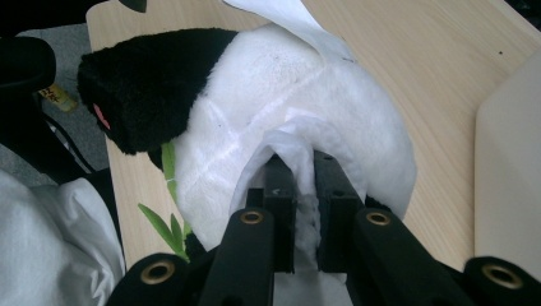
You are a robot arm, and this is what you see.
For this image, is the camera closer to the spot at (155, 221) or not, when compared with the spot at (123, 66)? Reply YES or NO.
NO
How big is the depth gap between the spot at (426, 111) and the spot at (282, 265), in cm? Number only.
26.4
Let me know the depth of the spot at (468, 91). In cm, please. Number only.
35.2
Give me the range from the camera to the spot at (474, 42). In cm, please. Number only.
38.6
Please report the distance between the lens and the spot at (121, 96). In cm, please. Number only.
12.9
